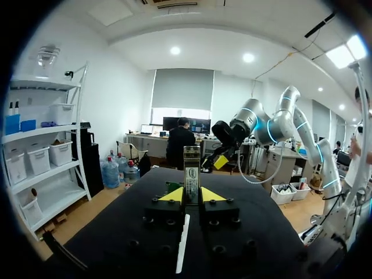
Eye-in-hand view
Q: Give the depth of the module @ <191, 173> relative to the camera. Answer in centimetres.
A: 11.4
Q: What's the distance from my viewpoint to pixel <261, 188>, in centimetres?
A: 56.6
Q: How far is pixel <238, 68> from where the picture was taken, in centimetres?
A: 244.4
